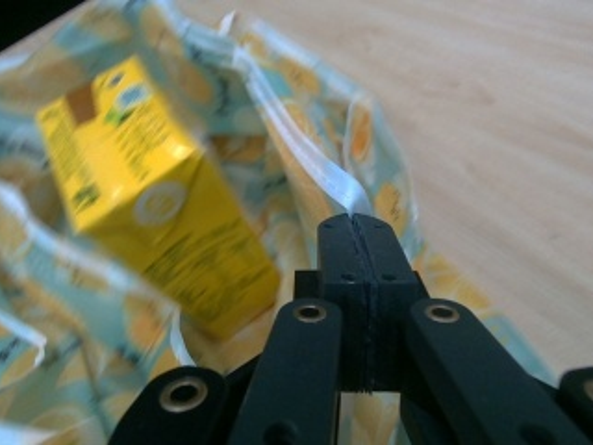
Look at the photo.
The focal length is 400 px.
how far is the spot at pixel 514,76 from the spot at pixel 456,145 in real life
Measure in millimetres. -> 67
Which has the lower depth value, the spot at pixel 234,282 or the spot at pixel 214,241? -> spot at pixel 214,241
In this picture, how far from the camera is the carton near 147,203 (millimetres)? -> 114
